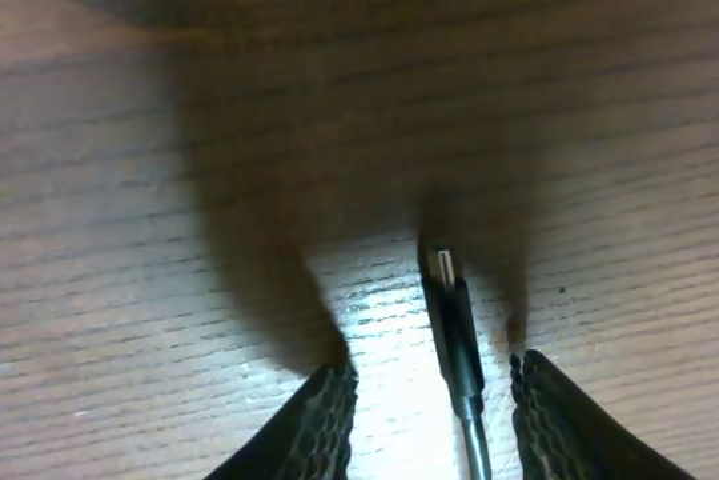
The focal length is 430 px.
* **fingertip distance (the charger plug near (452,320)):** 22 mm
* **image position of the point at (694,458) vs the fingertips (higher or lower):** lower
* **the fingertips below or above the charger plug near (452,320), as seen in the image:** below
